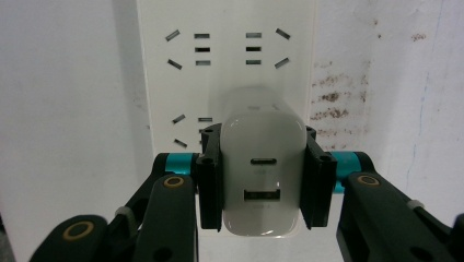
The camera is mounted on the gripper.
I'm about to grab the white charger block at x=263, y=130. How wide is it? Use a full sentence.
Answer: The breadth of the white charger block at x=263, y=130 is about 0.03 m.
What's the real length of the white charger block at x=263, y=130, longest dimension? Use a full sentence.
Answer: Tip to tip, the white charger block at x=263, y=130 measures about 0.07 m.
